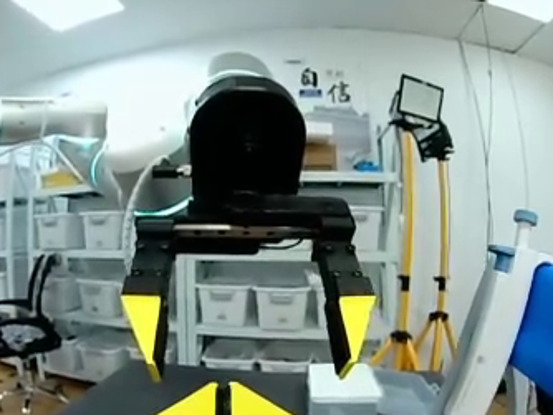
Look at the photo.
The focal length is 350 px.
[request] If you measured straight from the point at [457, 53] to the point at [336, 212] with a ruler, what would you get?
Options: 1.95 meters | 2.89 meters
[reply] 2.89 meters
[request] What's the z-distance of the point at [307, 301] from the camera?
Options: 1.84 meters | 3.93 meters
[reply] 1.84 meters
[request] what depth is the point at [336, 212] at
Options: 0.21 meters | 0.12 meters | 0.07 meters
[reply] 0.21 meters
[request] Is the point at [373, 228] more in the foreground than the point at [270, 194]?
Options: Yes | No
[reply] No
